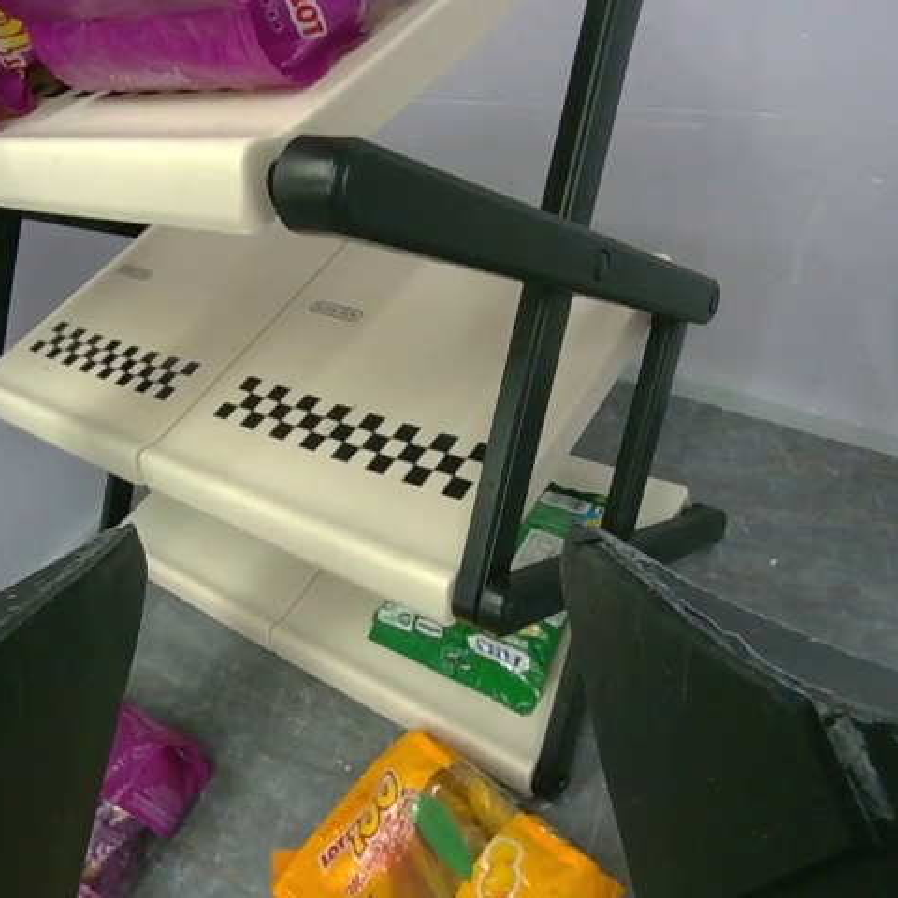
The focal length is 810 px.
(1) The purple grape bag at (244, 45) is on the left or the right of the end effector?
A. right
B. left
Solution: B
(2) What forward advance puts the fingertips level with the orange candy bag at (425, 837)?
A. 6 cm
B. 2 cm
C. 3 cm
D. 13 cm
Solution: C
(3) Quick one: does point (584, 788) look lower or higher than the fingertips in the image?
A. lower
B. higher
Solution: A
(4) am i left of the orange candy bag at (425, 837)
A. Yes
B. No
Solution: A
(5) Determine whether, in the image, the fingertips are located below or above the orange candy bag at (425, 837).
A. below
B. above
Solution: B
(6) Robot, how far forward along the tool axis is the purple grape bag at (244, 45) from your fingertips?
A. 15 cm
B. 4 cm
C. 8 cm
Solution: A
